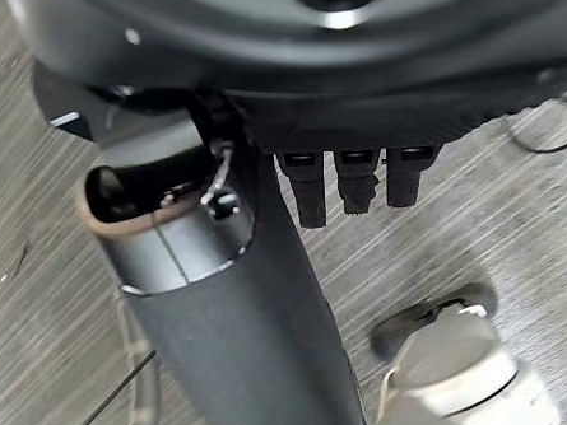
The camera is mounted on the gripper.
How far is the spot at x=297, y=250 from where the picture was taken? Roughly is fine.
8 centimetres

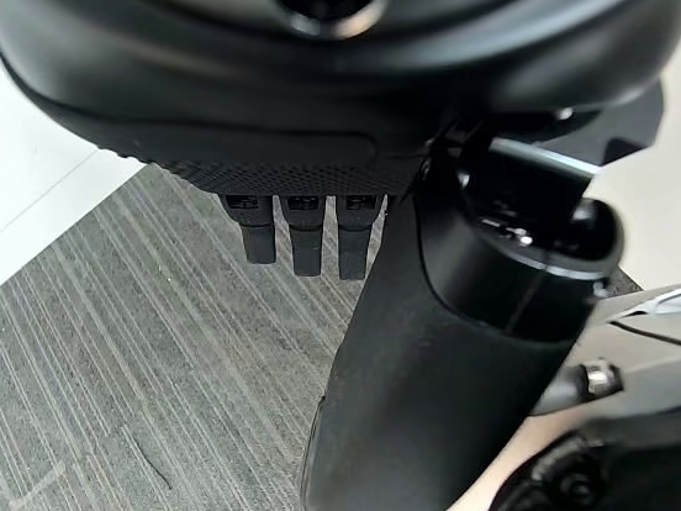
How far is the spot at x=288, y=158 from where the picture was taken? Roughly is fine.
7 centimetres

